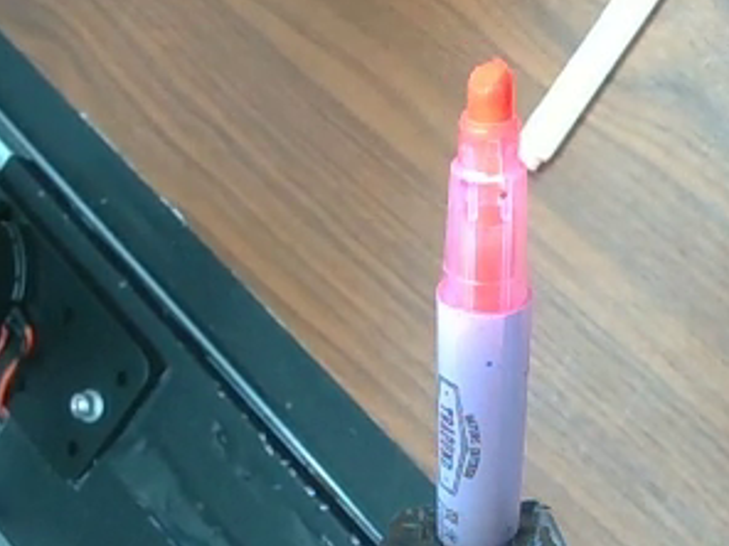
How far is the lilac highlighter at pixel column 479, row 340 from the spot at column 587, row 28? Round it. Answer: 26 cm
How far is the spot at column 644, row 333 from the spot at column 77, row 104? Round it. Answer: 27 cm
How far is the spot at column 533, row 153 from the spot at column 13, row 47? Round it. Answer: 26 cm
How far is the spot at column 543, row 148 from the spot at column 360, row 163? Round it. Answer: 8 cm
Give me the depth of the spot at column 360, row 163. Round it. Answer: 38 cm
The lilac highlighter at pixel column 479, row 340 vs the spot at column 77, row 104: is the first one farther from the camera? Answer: nope
